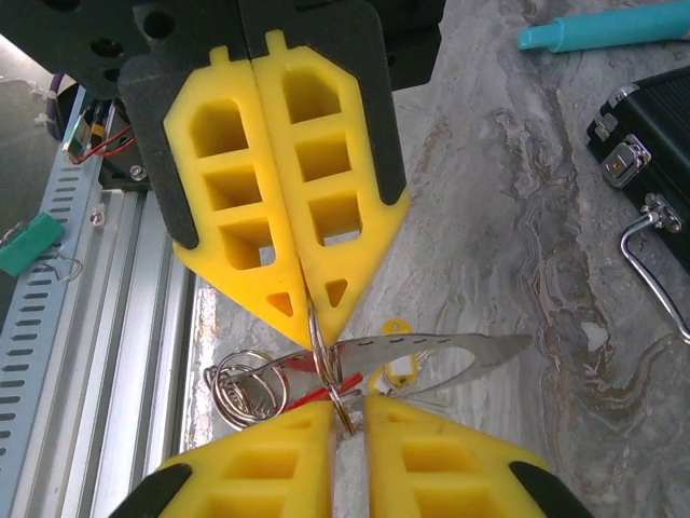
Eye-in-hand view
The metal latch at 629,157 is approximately 36 mm in width.
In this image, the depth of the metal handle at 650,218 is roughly 316 mm.
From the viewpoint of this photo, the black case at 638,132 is 319 mm away.
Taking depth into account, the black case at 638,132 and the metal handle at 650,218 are 67 mm apart.
